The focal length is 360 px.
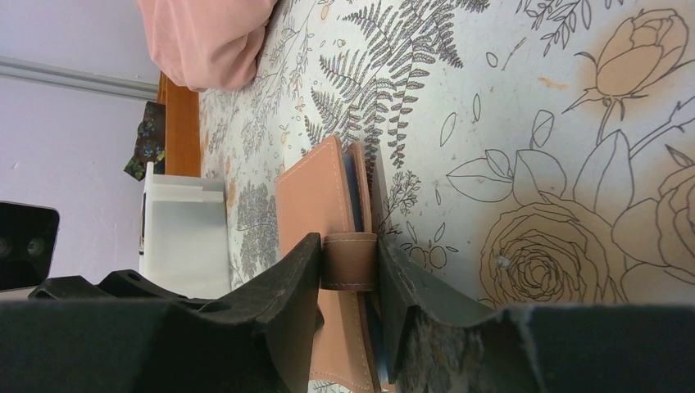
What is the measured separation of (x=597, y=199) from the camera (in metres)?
0.09

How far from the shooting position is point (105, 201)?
0.70 metres

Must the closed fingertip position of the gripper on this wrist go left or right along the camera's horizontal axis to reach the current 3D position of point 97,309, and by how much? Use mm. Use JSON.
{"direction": "left", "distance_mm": 23}

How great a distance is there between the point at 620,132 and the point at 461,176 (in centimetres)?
4.7

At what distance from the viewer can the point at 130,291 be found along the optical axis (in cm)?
19.5

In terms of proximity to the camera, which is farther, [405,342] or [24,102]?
[24,102]

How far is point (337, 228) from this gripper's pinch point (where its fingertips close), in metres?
0.009

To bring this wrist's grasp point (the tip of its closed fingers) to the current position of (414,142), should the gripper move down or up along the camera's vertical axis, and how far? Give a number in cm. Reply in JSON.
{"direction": "up", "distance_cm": 4.1}

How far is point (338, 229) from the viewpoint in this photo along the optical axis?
14.5 cm

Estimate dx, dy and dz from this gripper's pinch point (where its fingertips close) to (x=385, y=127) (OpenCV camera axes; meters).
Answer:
(0.016, -0.051, 0.008)

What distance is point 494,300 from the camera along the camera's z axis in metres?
0.11

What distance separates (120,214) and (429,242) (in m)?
0.77

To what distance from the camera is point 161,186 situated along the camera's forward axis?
356 mm

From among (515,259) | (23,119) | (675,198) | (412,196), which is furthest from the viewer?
(23,119)

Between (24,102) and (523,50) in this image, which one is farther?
(24,102)

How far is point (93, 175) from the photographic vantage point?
70.6 centimetres

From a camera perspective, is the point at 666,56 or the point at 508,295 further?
the point at 508,295

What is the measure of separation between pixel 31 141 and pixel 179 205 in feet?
1.76

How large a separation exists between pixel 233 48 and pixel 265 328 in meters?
0.29

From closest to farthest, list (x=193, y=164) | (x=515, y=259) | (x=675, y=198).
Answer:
1. (x=675, y=198)
2. (x=515, y=259)
3. (x=193, y=164)

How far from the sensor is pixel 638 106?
0.260 ft

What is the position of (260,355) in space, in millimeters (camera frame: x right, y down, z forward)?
(-14, 25, 56)

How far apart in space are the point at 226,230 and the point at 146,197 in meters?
0.09

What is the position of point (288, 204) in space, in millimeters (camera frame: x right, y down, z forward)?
(-33, 2, 189)

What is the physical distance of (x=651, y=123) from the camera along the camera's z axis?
0.08 meters

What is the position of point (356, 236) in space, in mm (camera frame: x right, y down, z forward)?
(2, 14, 136)

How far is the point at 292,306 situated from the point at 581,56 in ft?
0.31
